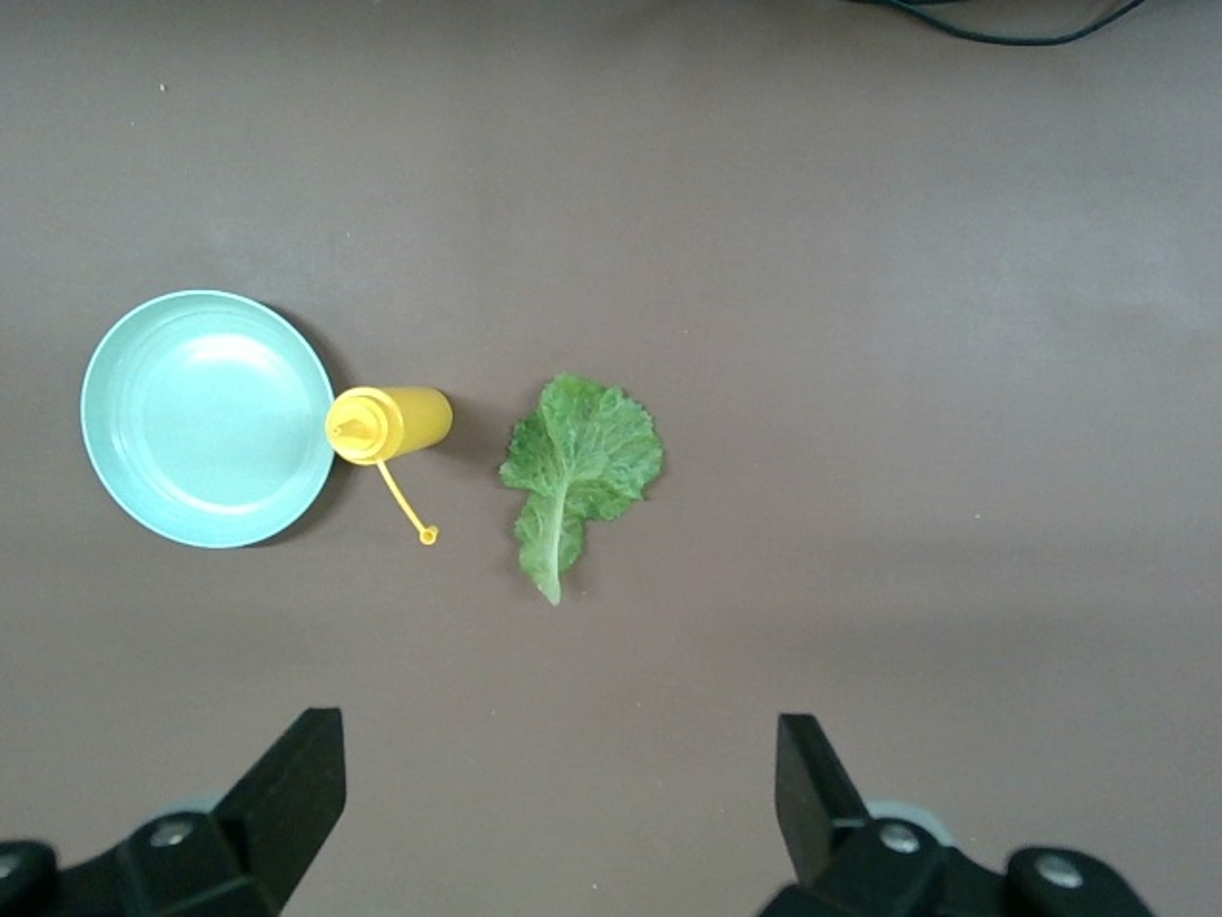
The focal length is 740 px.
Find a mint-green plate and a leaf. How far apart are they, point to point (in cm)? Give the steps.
Mint-green plate: at (205, 396), depth ~ 58.0 cm
Leaf: at (587, 447), depth ~ 57.1 cm
Difference in the image plane ~ 30.5 cm
Depth difference = 58.0 - 57.1 = 0.9 cm
Total distance = sqrt(difference in the image plane**2 + depth difference**2) = sqrt(30.5**2 + 0.9**2) = 30.5 cm
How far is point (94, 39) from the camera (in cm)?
55.5
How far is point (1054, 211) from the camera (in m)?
0.559
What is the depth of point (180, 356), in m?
0.575
